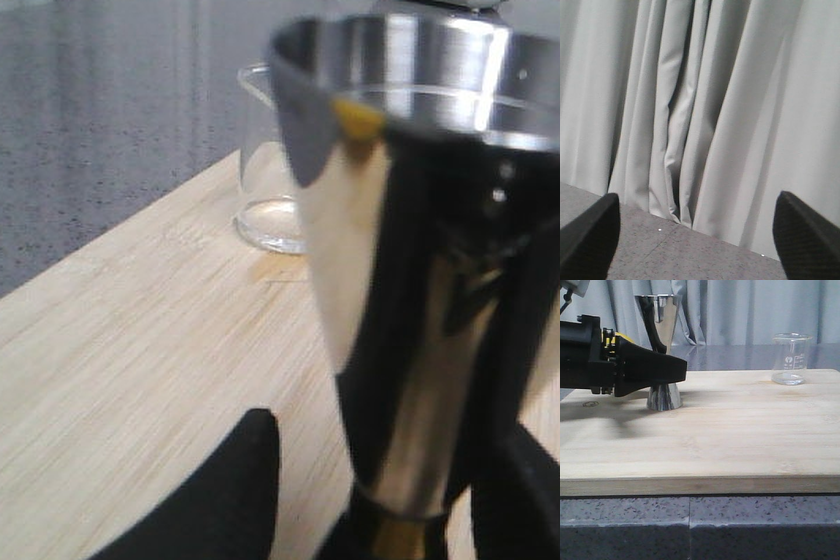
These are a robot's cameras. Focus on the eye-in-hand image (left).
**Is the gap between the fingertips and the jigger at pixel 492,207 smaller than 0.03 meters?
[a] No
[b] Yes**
[a] No

